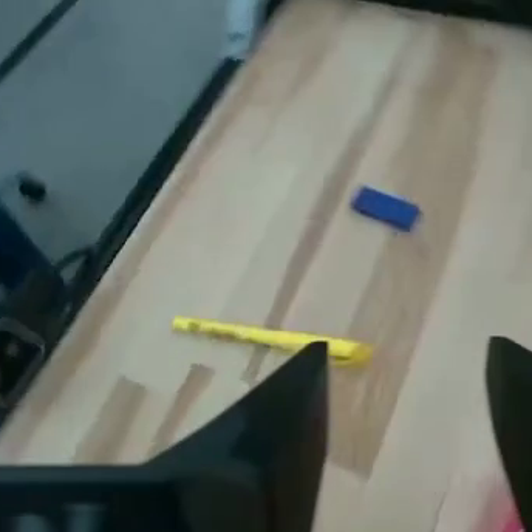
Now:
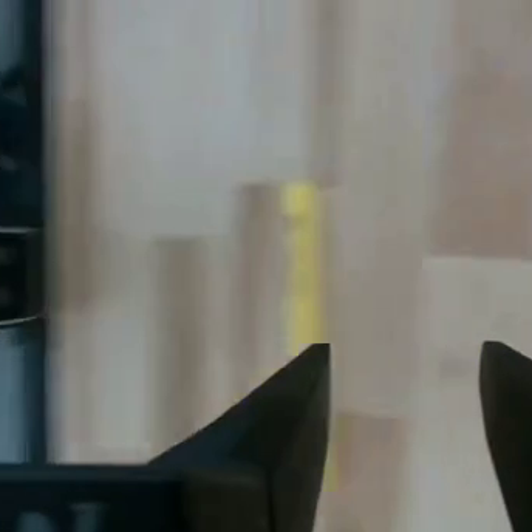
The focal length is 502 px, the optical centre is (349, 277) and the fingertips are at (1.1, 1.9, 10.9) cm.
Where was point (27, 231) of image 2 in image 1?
[39, 344]
